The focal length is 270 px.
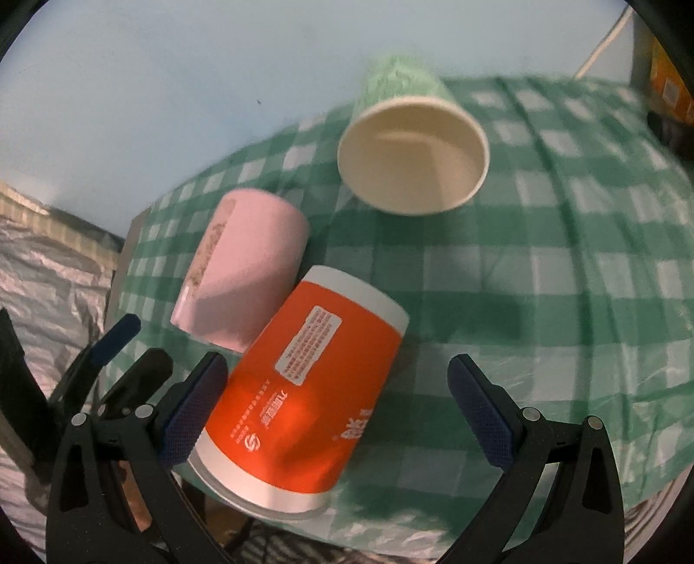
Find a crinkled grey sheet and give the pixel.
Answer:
[47, 278]

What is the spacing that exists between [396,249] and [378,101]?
9.3 centimetres

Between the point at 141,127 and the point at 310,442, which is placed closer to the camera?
the point at 310,442

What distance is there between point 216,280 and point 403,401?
0.13m

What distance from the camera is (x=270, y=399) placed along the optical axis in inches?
3.63

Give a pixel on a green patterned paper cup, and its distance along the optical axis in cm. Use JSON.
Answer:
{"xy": [412, 143], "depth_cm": 17.2}

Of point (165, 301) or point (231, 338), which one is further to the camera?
point (165, 301)

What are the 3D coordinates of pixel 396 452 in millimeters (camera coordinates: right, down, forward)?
(35, 98, 129)

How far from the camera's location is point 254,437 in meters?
0.09

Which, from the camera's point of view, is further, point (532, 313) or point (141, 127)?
point (141, 127)

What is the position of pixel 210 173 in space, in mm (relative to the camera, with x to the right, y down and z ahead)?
(-174, -150, 320)

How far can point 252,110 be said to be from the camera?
0.25 m

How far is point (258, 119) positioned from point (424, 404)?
32.2 cm

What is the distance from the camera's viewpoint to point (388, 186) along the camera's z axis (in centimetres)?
16.7

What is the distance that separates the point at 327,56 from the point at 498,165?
0.603 ft

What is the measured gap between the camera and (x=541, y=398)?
0.10 meters

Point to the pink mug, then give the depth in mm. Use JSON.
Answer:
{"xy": [243, 269], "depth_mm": 146}

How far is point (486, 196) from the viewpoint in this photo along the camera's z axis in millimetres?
151

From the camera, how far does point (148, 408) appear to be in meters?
0.06

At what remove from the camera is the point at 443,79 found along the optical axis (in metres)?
0.20
